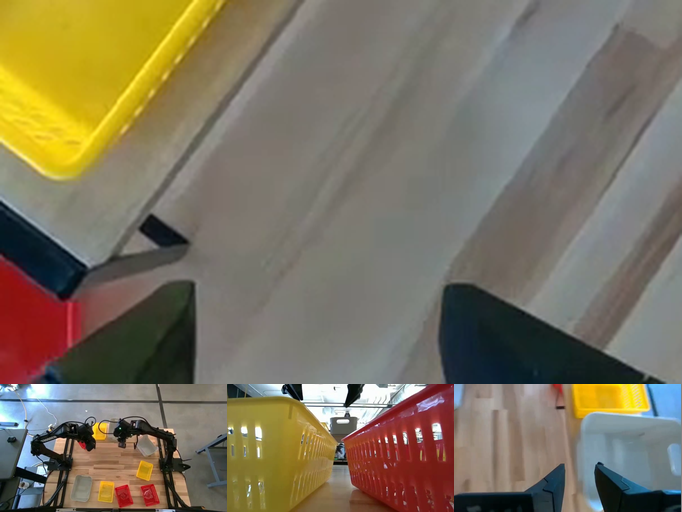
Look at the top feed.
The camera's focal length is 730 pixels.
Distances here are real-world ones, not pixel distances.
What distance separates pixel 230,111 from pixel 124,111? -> 207 mm
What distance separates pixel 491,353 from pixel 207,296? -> 302 mm
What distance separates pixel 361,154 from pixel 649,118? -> 154 mm
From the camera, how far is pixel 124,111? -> 182 mm
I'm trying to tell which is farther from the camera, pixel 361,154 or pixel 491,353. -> pixel 361,154
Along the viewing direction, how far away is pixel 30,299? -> 368 mm
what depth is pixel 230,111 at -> 388 mm
